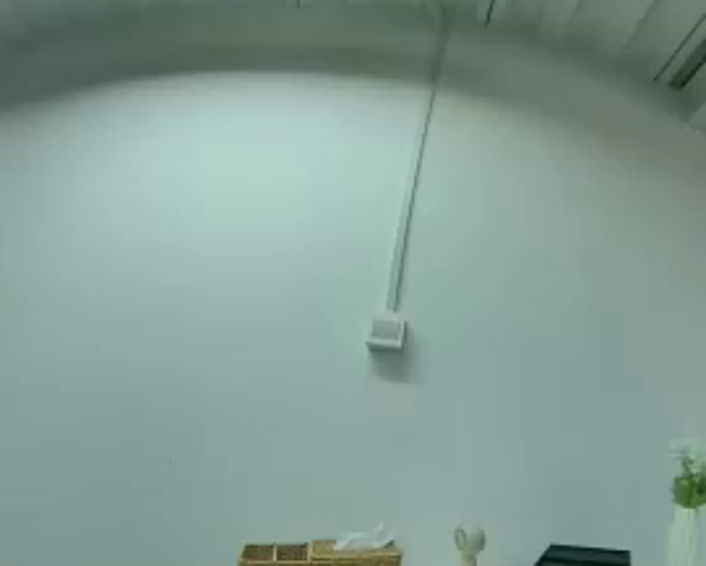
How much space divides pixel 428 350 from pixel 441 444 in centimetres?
25.0

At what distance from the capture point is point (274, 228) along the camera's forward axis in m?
1.24

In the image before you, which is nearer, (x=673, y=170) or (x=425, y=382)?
(x=425, y=382)

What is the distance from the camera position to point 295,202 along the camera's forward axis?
1.27 meters

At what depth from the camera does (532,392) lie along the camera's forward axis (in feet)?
3.08

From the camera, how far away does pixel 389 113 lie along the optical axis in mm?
1366

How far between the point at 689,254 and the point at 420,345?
986 mm

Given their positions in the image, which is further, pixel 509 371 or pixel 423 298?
pixel 423 298

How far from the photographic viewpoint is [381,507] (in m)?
0.89

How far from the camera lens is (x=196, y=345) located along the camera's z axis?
1141 mm

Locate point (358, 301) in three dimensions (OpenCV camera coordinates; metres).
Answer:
(0.013, 0.048, 1.113)

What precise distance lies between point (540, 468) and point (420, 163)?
0.98m

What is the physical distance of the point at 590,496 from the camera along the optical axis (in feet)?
2.61

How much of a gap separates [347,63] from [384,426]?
4.127 ft

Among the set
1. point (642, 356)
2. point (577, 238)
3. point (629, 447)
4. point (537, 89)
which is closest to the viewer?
point (629, 447)

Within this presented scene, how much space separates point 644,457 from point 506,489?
17.04 inches

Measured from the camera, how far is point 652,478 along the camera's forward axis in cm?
77.6

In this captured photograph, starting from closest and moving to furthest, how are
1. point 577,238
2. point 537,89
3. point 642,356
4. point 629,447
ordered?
point 629,447, point 642,356, point 577,238, point 537,89

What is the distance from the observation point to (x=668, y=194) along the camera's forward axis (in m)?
1.14

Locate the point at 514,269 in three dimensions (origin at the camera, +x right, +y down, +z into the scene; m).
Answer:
(0.447, -0.053, 1.087)

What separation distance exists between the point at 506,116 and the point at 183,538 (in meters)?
1.60

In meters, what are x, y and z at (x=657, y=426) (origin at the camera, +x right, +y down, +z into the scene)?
(0.846, 0.384, 0.833)
